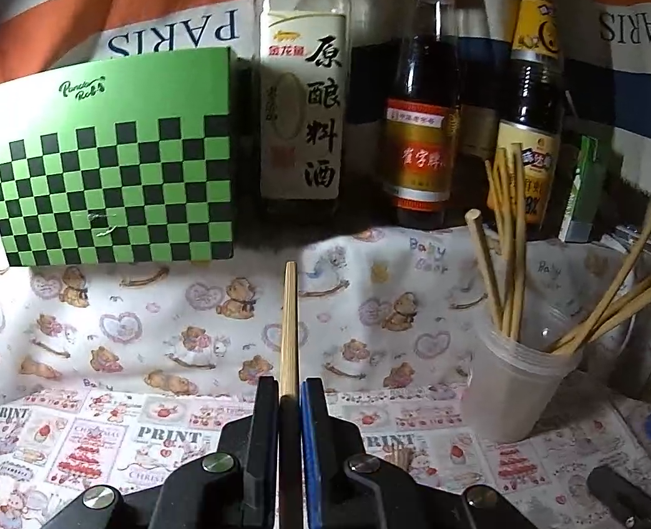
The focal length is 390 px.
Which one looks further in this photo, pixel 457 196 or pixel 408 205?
pixel 457 196

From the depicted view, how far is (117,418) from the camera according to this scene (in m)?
0.274

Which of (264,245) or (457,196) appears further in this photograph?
(457,196)

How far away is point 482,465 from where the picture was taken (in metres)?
0.265

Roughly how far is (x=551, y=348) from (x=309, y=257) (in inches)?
8.46

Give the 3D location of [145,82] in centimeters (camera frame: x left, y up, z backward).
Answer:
(9.7, 10.4, -17.9)

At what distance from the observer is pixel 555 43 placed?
24.2 cm

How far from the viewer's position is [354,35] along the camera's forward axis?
262mm

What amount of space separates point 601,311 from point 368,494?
0.242 meters

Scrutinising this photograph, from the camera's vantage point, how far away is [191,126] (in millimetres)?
197

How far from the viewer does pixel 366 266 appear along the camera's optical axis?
284 millimetres

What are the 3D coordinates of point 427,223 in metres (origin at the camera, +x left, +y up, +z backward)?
(-0.085, 0.034, -0.310)

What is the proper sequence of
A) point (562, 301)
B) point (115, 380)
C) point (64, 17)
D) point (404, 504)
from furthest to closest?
point (562, 301)
point (115, 380)
point (64, 17)
point (404, 504)

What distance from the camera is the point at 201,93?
0.623 ft

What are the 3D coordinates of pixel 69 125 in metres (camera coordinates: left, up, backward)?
(0.148, 0.086, -0.180)

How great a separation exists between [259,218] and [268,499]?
0.239 meters

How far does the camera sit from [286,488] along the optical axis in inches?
3.42

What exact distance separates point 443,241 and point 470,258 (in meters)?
0.027

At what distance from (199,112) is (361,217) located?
0.161 m

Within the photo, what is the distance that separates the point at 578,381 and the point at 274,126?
409 mm

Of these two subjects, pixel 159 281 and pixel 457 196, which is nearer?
pixel 159 281

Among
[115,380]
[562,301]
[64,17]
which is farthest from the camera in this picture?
[562,301]

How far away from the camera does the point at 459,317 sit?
325 millimetres
